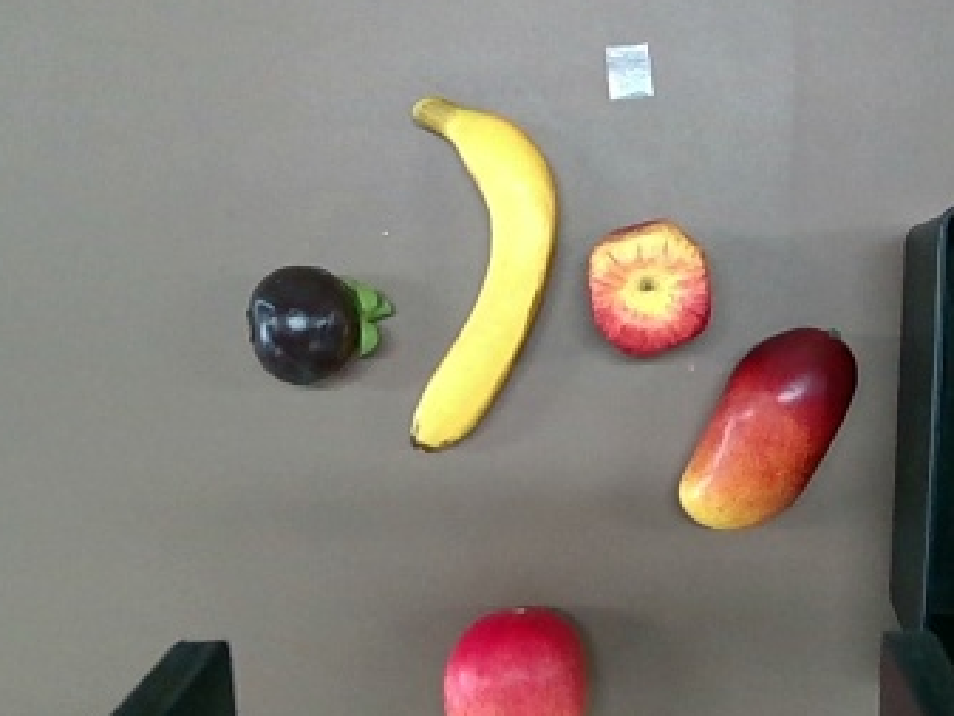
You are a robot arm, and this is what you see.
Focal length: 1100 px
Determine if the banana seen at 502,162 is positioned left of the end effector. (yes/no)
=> Yes.
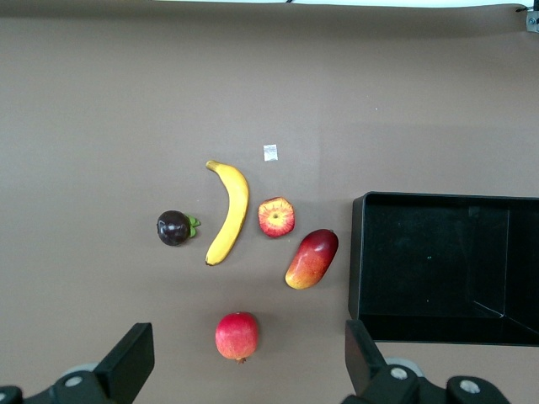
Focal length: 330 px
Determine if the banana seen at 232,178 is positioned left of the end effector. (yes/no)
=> Yes.
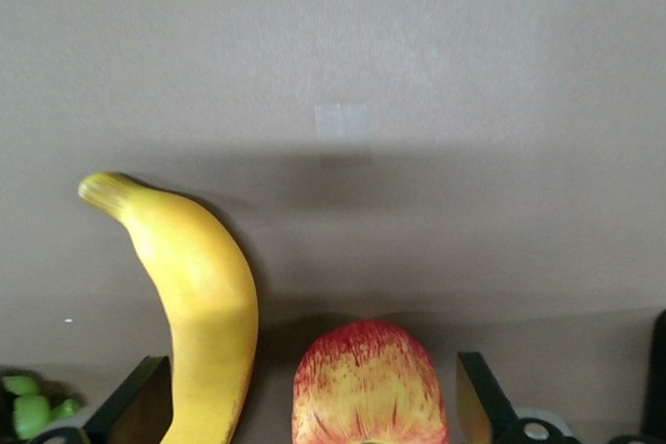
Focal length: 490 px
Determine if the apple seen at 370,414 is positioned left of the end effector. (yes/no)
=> No.
